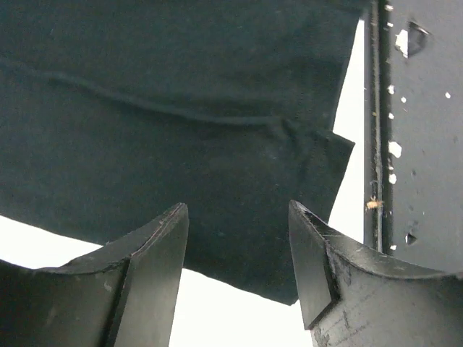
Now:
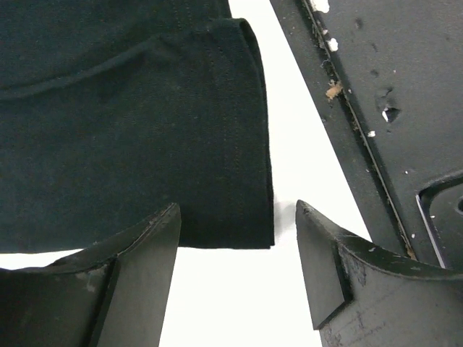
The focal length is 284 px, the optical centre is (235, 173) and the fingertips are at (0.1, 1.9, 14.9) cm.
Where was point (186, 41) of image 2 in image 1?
[303, 133]
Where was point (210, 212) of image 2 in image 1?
[257, 261]
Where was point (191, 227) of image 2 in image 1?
[233, 266]
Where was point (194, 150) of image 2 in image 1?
[265, 208]
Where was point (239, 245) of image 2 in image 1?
[268, 295]
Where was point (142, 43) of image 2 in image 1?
[268, 116]
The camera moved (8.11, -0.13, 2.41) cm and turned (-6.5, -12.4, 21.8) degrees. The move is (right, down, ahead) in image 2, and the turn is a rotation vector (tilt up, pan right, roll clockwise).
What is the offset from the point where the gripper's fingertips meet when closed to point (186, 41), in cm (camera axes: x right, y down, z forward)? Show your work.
In image 1: (303, 133)
Lens distortion: small
Corrected for the turn = (303, 133) rotated by (6.5, 12.4, -21.8) degrees = (345, 59)
Parallax in x = 345 - 186 = 159 px
Pixels from centre = 345 - 235 = 110 px
Depth = (focal length * move right - pixels from centre * move ahead) / parallax = (284 * 8.11 - 110 * 2.41) / 159 = (2303.24 - 265.1) / 159 = 2038.14 / 159 = 12.8 cm
Right of the camera = (x - centre x) * depth / focal length = (186 - 235) * 12.8 / 284 = -2.2 cm
Down from the camera = (y - centre y) * depth / focal length = (41 - 173) * 12.8 / 284 = -5.9 cm
Offset = (right, down, depth) - fingertips = (-2.2, -5.9, 12.8) - (0.1, 1.9, 14.9) = (-2.3, -7.8, -2.1) cm
Between the fingers? no
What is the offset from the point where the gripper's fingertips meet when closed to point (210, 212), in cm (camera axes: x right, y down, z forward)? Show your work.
In image 1: (257, 261)
Lens distortion: small
Corrected for the turn = (257, 261) rotated by (6.5, 12.4, -21.8) degrees = (345, 205)
Parallax in x = 345 - 210 = 135 px
Pixels from centre = 345 - 235 = 110 px
Depth = (focal length * move right - pixels from centre * move ahead) / parallax = (284 * 8.11 - 110 * 2.41) / 135 = (2303.24 - 265.1) / 135 = 2038.14 / 135 = 15.1 cm
Right of the camera = (x - centre x) * depth / focal length = (210 - 235) * 15.1 / 284 = -1.3 cm
Down from the camera = (y - centre y) * depth / focal length = (212 - 173) * 15.1 / 284 = 2.1 cm
Offset = (right, down, depth) - fingertips = (-1.3, 2.1, 15.1) - (0.1, 1.9, 14.9) = (-1.4, 0.2, 0.2) cm
Between the fingers? yes
